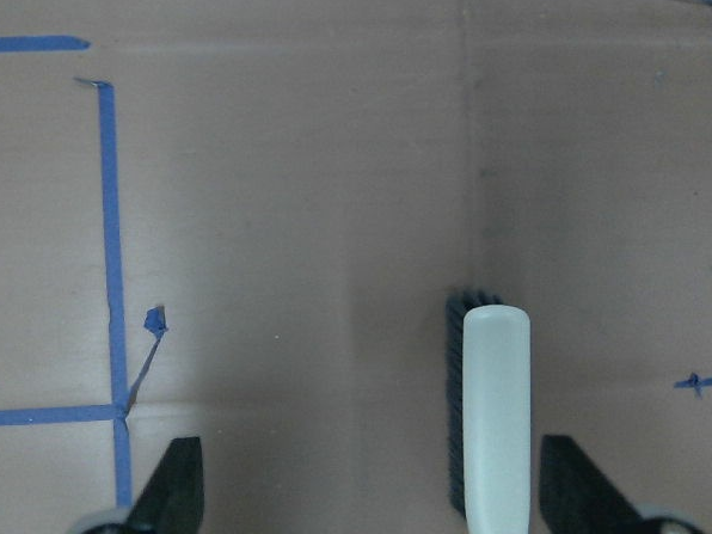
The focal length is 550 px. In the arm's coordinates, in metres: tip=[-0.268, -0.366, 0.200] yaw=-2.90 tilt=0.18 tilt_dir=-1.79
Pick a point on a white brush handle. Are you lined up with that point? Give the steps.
White brush handle: at (495, 330)
Going straight down, the gripper lands at: (330, 350)
Gap right in the image ≈ 0.092 m
Gap up in the image ≈ 0.017 m
Image right, in the arm's axes = (cos(yaw), sin(yaw)) = (cos(-2.90), sin(-2.90)) = (-0.971, -0.239)
Image up, in the arm's axes = (-sin(yaw), cos(yaw)) = (0.239, -0.971)
Move = gap right * image right + gap up * image up = 0.092 * (-0.971, -0.239) + 0.017 * (0.239, -0.971) = (-0.085, -0.038) m
Target = tip + move = (-0.268, -0.366) + (-0.085, -0.038) = (-0.353, -0.404) m
Length of the move = sqrt((-0.085)^2 + (-0.038)^2) = 0.093 m
Lined up (within 0.02 m)? 0.093 >= 0.02, so no
